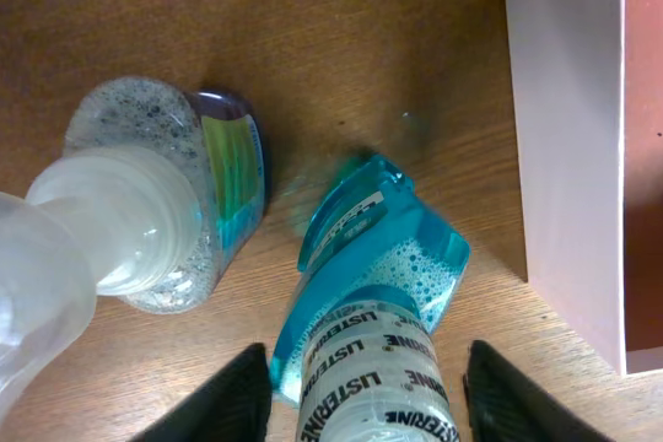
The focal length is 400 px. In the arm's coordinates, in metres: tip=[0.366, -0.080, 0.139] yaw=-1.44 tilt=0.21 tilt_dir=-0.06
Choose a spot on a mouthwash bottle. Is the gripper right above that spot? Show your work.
Mouthwash bottle: pixel (386, 253)
Going straight down, the gripper lands at: (361, 216)
Gap right in the picture ~ 0.006 m
Gap up in the picture ~ 0.020 m, after correcting for the viewing angle (in raw pixels, the point is below the landing spot)
Picture right, in the arm's axes = (cos(yaw), sin(yaw)) = (cos(-1.44), sin(-1.44)) = (0.130, -0.991)
Picture up, in the arm's axes = (-sin(yaw), cos(yaw)) = (0.991, 0.130)
Move = gap right * picture right + gap up * picture up = 0.006 * (0.130, -0.991) + 0.020 * (0.991, 0.130) = (0.021, -0.003) m
New position = tip + move = (0.366, -0.080) + (0.021, -0.003) = (0.387, -0.083) m
Length of the move = sqrt(0.021**2 + (-0.003)**2) = 0.021 m
Lined up (within 0.02 m)? 0.021 >= 0.02, so no
